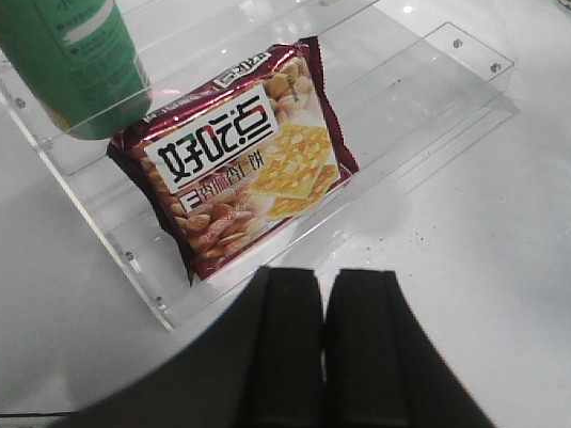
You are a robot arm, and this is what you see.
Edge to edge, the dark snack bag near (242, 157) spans 134 millimeters.
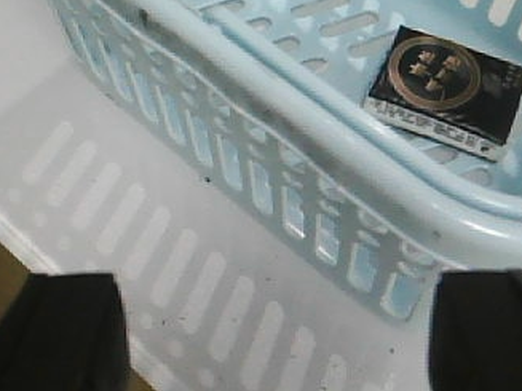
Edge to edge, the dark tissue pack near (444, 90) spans 72 millimeters.
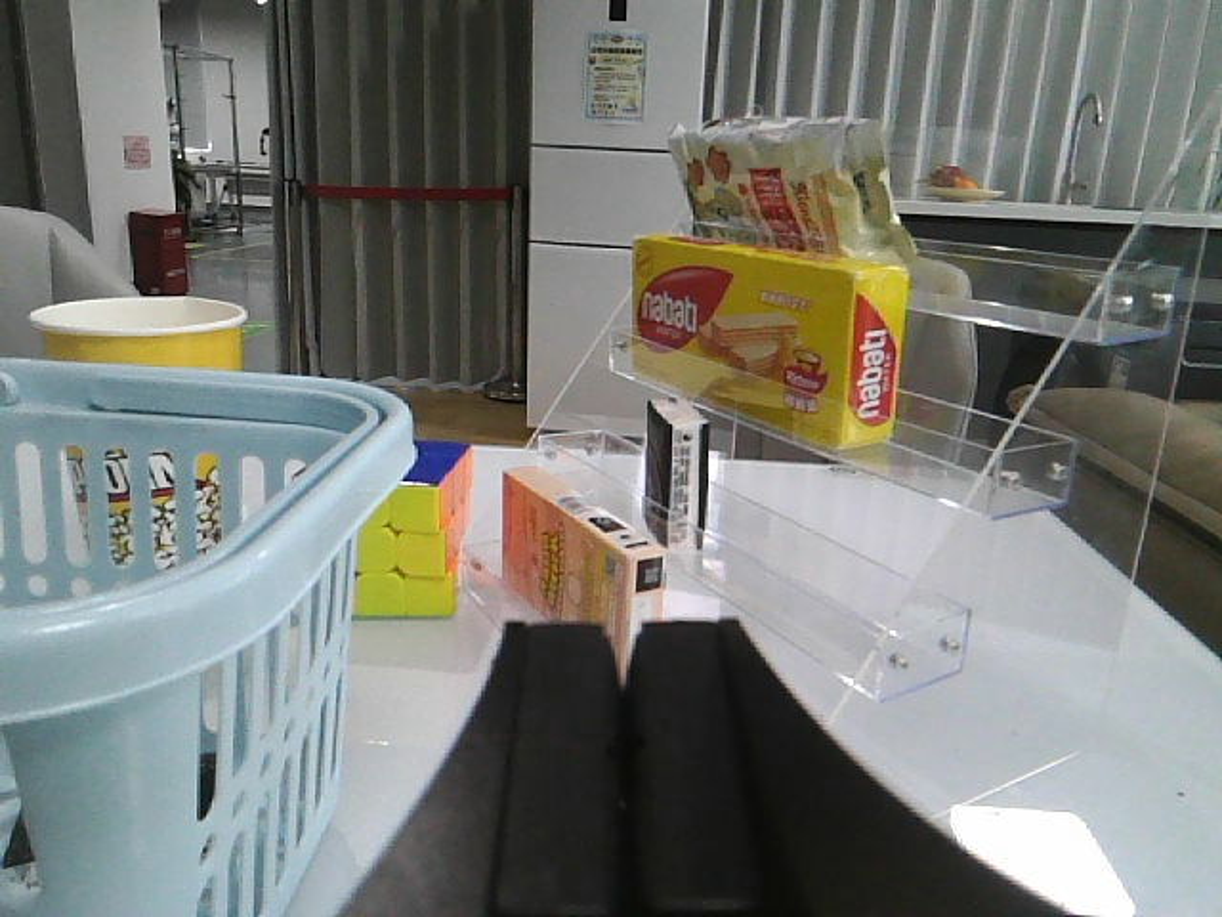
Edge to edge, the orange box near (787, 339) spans 91 millimeters.
